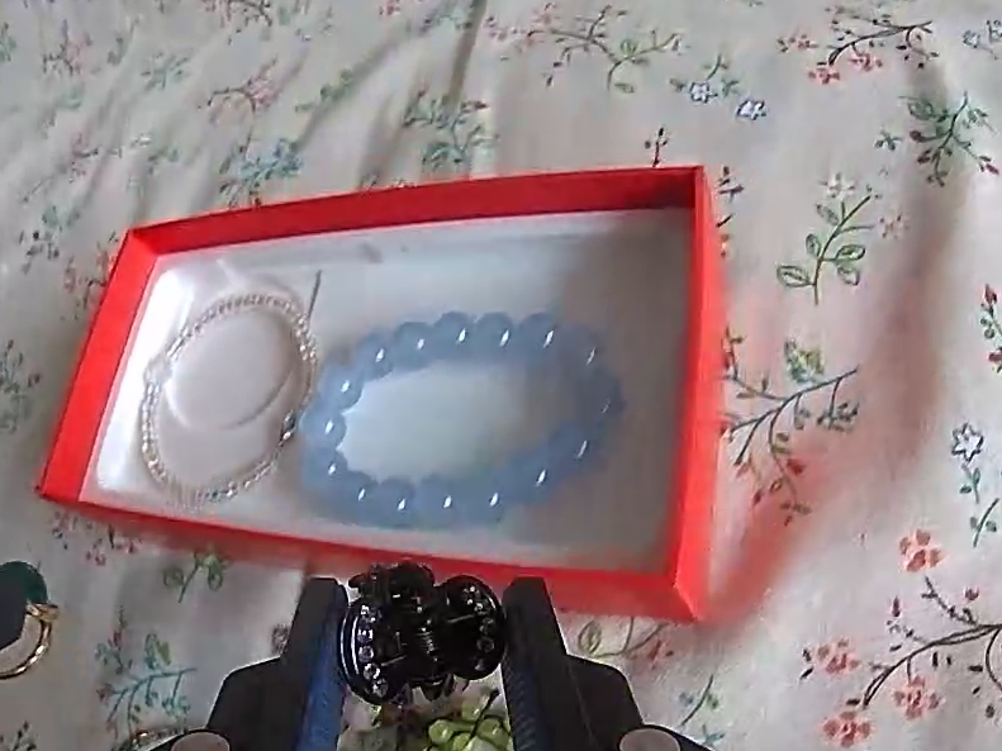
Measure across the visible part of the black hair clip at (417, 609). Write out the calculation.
Real size: about 2.2 cm
Opposite edges: (411, 562), (429, 697)
Size in pixels = sqrt((429 - 411)^2 + (697 - 562)^2) = 136 px
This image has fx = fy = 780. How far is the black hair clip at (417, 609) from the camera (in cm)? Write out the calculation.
Depth = focal length * real size / size in pixels = 780 * 2.2 / 136 = 12.6 cm
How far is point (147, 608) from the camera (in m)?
0.246
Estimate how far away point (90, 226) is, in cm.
33.9
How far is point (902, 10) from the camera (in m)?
0.223
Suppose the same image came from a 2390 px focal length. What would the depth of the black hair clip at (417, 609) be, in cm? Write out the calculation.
Depth = focal length * real size / size in pixels = 2390 * 2.2 / 136 = 38.7 cm
